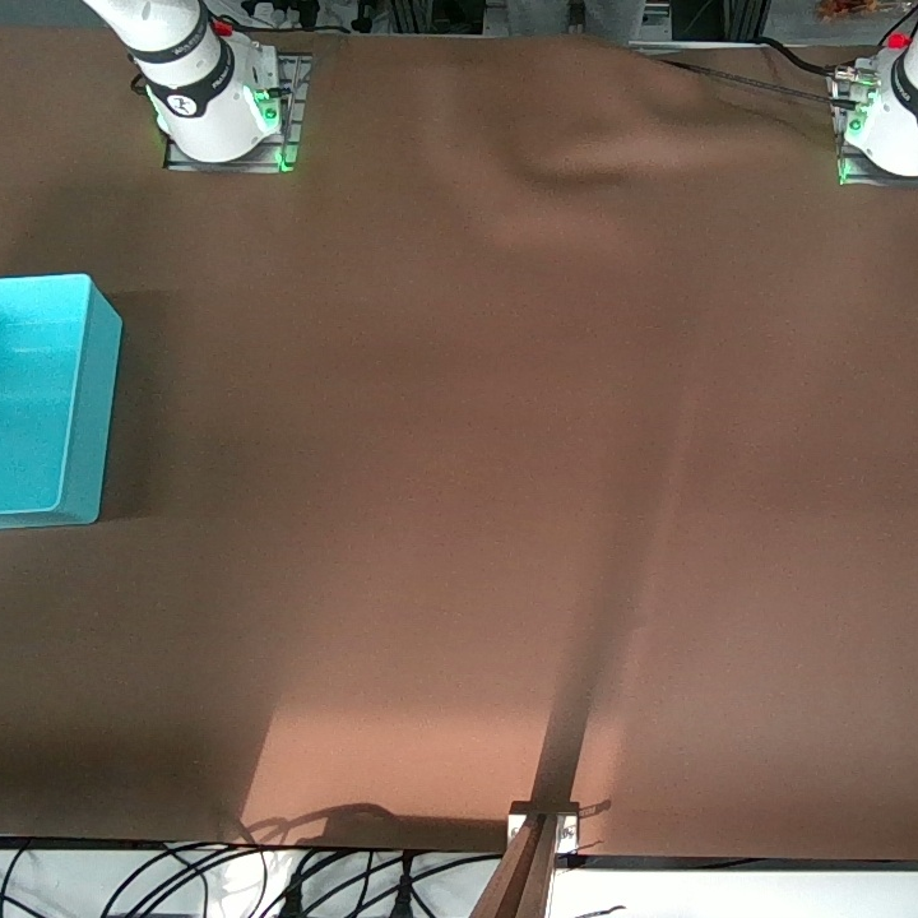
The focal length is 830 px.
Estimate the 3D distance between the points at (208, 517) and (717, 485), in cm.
66.5
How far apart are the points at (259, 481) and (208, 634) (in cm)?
20.3
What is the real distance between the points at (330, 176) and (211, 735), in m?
0.798
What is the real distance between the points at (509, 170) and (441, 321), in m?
0.260
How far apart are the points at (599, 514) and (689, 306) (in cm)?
33.1
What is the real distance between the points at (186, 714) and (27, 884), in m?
0.244
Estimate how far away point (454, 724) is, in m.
1.000
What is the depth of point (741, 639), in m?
1.031
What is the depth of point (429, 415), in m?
1.126
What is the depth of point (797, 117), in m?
1.277
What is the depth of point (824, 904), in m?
0.943
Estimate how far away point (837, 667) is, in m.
1.023
